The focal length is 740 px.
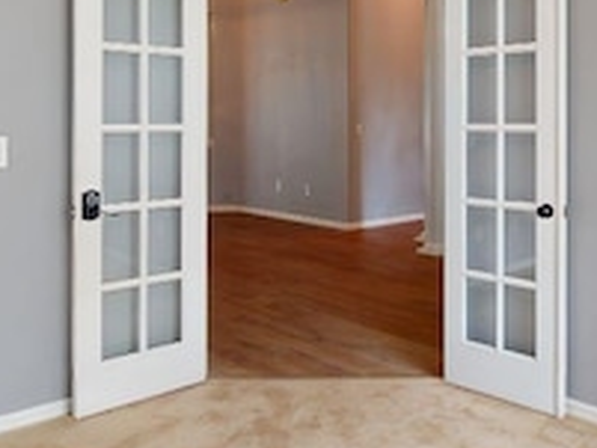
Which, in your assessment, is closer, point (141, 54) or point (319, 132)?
point (141, 54)

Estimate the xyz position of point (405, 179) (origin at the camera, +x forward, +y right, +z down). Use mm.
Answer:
(9036, 1385, -567)

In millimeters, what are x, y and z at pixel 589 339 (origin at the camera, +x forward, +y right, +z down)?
(3130, 1295, 506)

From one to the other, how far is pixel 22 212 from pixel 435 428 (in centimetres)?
198

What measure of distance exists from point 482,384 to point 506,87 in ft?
4.64

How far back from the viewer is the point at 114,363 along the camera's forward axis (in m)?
3.52

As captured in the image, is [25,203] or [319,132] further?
[319,132]

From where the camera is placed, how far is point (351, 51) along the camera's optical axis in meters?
8.56

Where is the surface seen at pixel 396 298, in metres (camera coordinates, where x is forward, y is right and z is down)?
(5.43, 0.76, 0.54)

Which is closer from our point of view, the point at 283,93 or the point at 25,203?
the point at 25,203

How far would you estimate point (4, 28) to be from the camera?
3.19 metres

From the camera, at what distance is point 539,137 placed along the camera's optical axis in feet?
10.3

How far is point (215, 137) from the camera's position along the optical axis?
10432mm

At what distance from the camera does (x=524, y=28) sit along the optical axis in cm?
322

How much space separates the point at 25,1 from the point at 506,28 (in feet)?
6.91

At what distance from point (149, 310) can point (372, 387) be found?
1.14 metres

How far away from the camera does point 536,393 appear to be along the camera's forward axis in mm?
3256

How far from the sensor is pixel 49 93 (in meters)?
3.33

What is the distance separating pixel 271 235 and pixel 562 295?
5.38 m

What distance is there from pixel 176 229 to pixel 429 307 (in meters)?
2.14

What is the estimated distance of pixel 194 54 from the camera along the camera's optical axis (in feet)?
12.0
